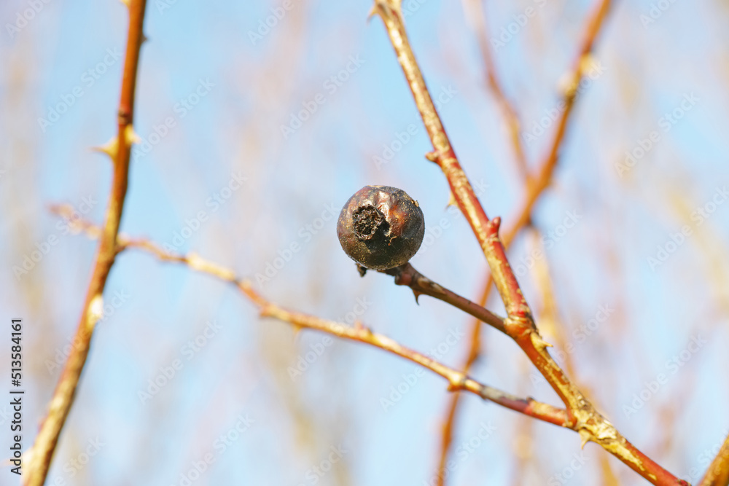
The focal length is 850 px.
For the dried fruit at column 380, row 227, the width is 0.012 meters.
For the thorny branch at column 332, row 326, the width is 0.002 meters.
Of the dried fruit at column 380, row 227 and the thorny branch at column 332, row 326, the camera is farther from the thorny branch.
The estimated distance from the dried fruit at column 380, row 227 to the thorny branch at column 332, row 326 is 0.036 meters.
